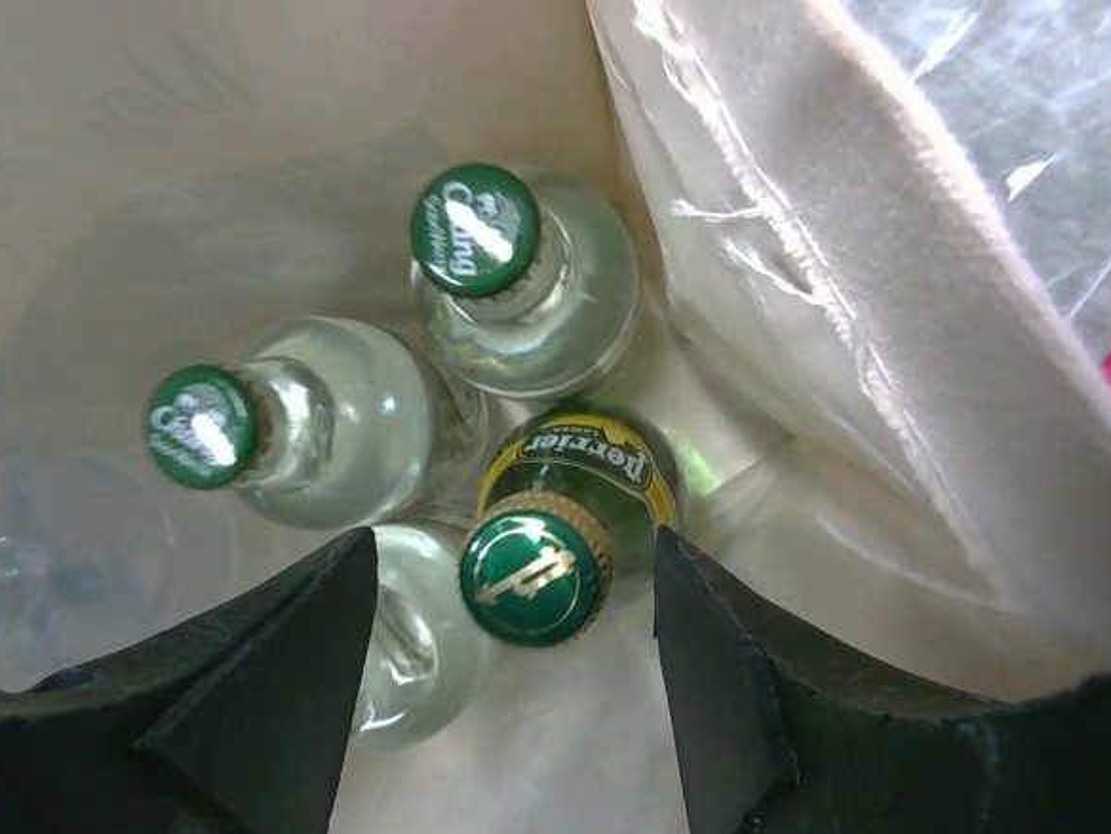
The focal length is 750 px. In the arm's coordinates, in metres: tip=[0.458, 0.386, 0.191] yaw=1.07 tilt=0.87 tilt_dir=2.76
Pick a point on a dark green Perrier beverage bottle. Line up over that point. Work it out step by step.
Dark green Perrier beverage bottle: at (573, 476)
Where the gripper would land: (511, 545)
Offset right in the image ~ 0.008 m
Offset up in the image ~ 0.012 m
Image right, in the arm's axes = (cos(yaw), sin(yaw)) = (cos(1.07), sin(1.07)) = (0.480, 0.877)
Image up, in the arm's axes = (-sin(yaw), cos(yaw)) = (-0.877, 0.480)
Move = offset right * image right + offset up * image up = 0.008 * (0.480, 0.877) + 0.012 * (-0.877, 0.480) = (-0.007, 0.013) m
Goal = tip + move = (0.458, 0.386) + (-0.007, 0.013) = (0.451, 0.399) m
Distance to move = sqrt((-0.007)**2 + 0.013**2) = 0.015 m
Lined up before the move (within 0.02 m)? 0.015 < 0.02, so yes
